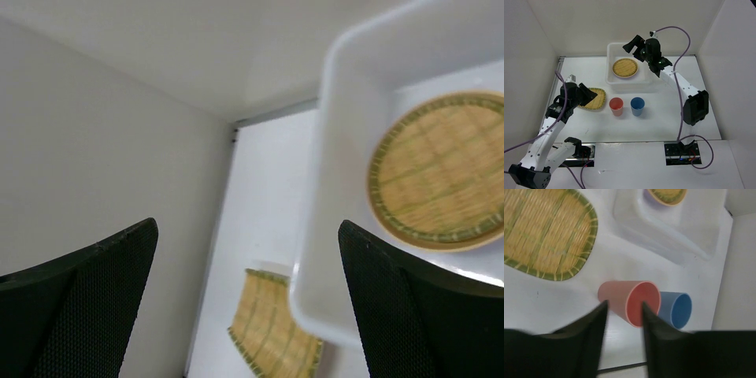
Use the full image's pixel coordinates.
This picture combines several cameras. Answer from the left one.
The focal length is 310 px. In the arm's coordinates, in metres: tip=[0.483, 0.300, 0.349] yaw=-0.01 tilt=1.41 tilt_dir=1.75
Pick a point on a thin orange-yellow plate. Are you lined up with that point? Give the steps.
Thin orange-yellow plate: at (432, 243)
Spot straight below the gripper: (466, 285)
Error right in the image: about -0.018 m
Error up in the image: about 0.047 m
Image right, in the arm's axes = (cos(yaw), sin(yaw)) = (cos(-0.01), sin(-0.01)) = (1.000, -0.010)
Image up, in the arm's axes = (-sin(yaw), cos(yaw)) = (0.010, 1.000)
Move = error right * image right + error up * image up = -0.018 * (1.000, -0.010) + 0.047 * (0.010, 1.000) = (-0.018, 0.047) m
New position = tip + move = (0.483, 0.300) + (-0.018, 0.047) = (0.465, 0.347) m
Length of the move = sqrt((-0.018)^2 + 0.047^2) = 0.050 m
Lined up (within 0.02 m)? 0.050 >= 0.02, so no
